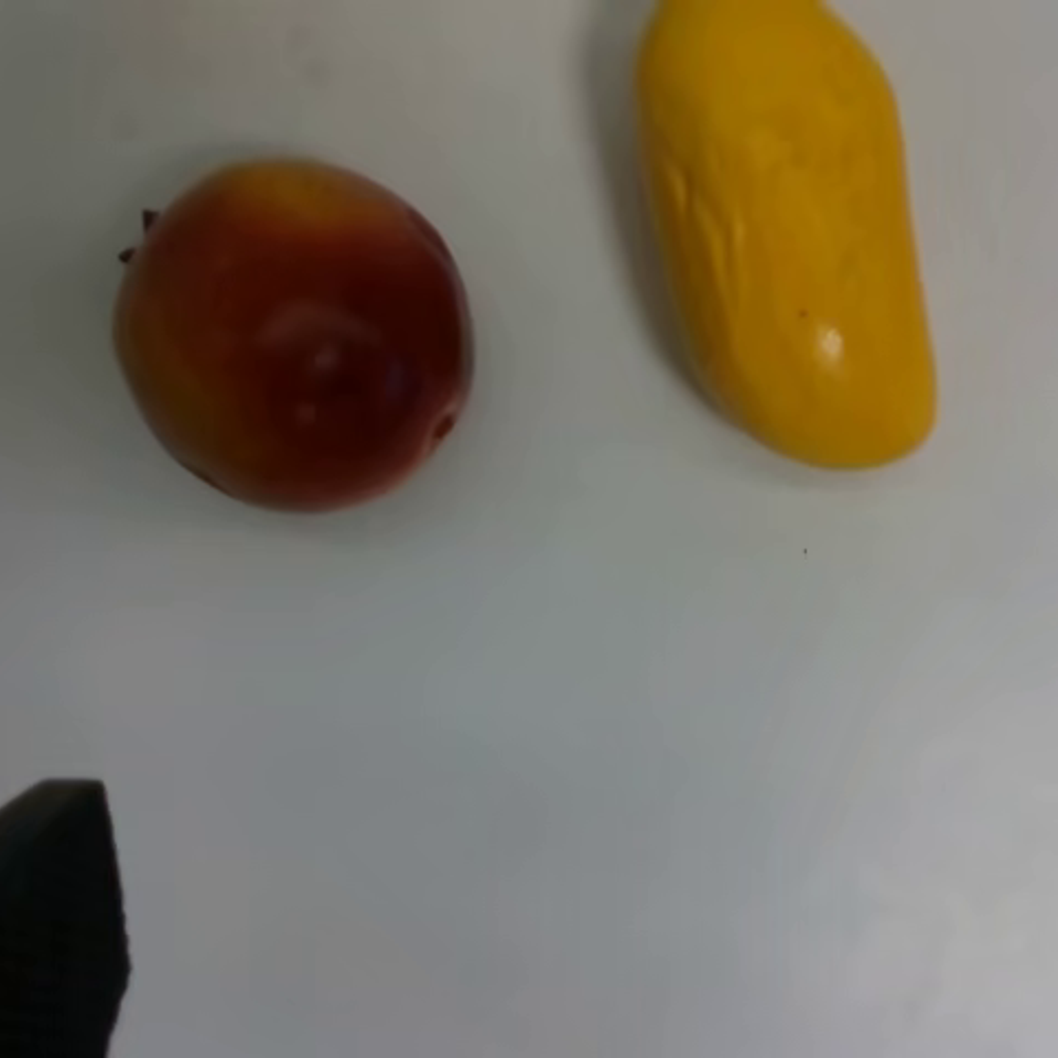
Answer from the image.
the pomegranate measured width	78 mm
